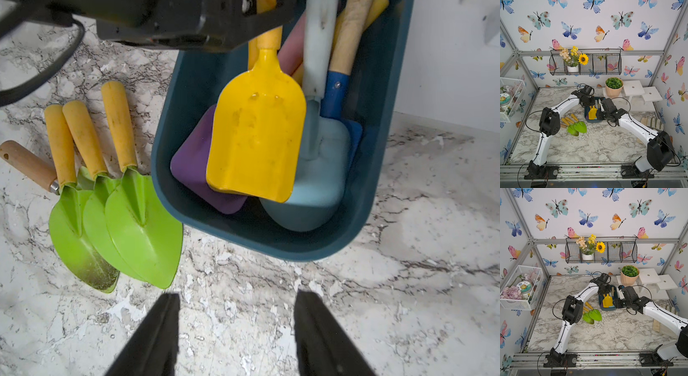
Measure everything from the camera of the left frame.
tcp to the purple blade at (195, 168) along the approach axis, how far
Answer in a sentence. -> Moving straight along its axis, the tool tip reaches the level of the purple blade at (195, 168) after 149 mm.
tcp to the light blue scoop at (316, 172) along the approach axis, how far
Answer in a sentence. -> Moving straight along its axis, the tool tip reaches the level of the light blue scoop at (316, 172) after 126 mm.
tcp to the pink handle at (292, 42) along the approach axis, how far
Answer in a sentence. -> Moving straight along its axis, the tool tip reaches the level of the pink handle at (292, 42) after 194 mm.
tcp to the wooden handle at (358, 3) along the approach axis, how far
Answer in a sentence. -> Moving straight along its axis, the tool tip reaches the level of the wooden handle at (358, 3) after 170 mm.
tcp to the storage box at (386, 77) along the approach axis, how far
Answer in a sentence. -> Moving straight along its axis, the tool tip reaches the level of the storage box at (386, 77) after 130 mm.
